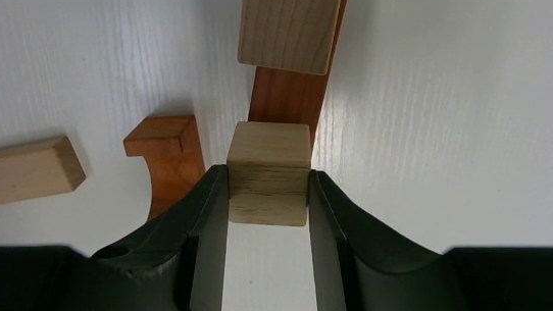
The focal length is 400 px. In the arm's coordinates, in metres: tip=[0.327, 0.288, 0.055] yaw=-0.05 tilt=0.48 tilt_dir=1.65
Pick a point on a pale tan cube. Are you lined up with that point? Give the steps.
Pale tan cube: at (268, 161)
Going straight down, the gripper lands at: (267, 179)
Offset right in the image ~ 0.000 m
Offset up in the image ~ 0.011 m
Image right, in the arm's axes = (cos(yaw), sin(yaw)) = (cos(-0.05), sin(-0.05)) = (0.999, -0.050)
Image up, in the arm's axes = (-sin(yaw), cos(yaw)) = (0.050, 0.999)
Move = offset right * image right + offset up * image up = 0.000 * (0.999, -0.050) + 0.011 * (0.050, 0.999) = (0.001, 0.011) m
Target = tip + move = (0.327, 0.288) + (0.001, 0.011) = (0.328, 0.299) m
Distance to move = sqrt(0.001**2 + 0.011**2) = 0.011 m
Lined up (within 0.02 m)? 0.011 < 0.02, so yes
